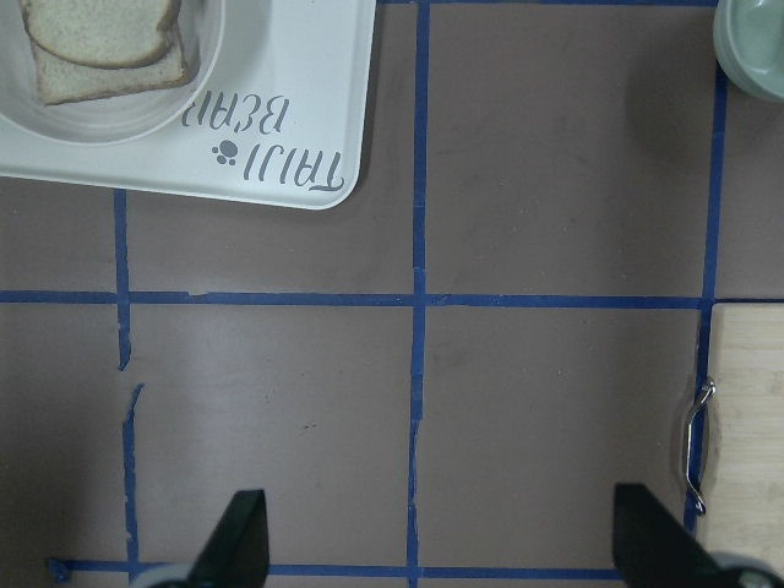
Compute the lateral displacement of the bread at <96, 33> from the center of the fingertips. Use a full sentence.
The left/right displacement of the bread at <96, 33> relative to the tool tip is 237 mm to the left.
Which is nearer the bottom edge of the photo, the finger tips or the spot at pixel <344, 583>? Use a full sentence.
The spot at pixel <344, 583> is nearer the bottom of the photo than the finger tips.
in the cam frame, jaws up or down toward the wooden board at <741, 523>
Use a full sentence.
To line up on the wooden board, the camera view shows the gripper should go down.
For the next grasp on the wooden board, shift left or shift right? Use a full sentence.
From the hand's current position, the wooden board is to the right.
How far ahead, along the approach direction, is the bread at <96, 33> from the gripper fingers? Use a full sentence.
The forward distance from the fingertips along the tool axis to the bread at <96, 33> is 285 mm.
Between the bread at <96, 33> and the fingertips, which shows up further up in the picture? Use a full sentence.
The bread at <96, 33> is further up in the picture.
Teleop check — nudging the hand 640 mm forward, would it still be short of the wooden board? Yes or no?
no
